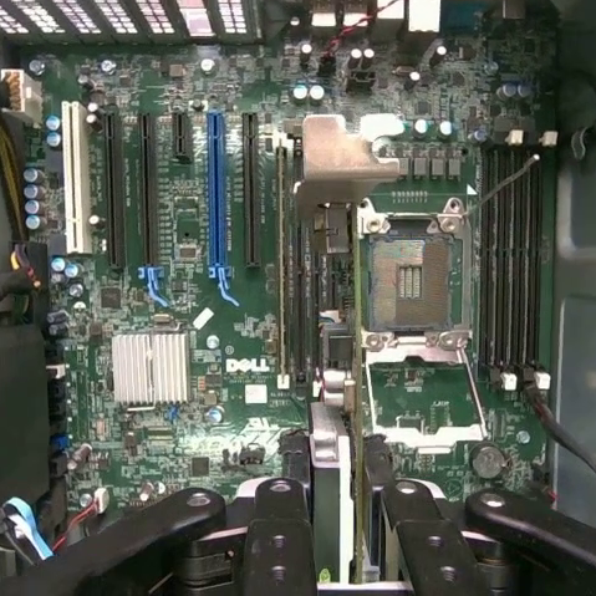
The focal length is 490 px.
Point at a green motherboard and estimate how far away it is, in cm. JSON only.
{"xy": [227, 294], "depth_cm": 29.5}
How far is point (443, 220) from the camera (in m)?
0.296
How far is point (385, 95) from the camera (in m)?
0.295
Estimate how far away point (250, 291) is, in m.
0.300
